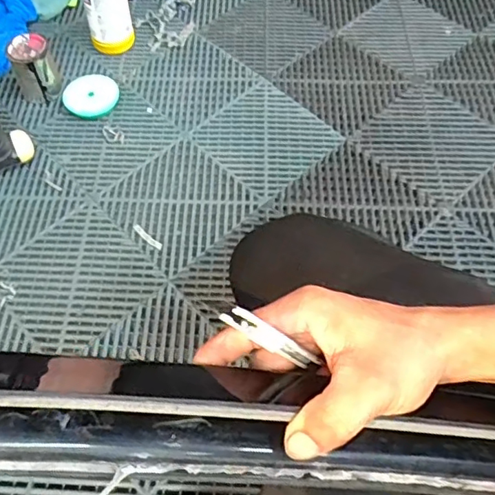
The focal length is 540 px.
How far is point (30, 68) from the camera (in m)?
0.929
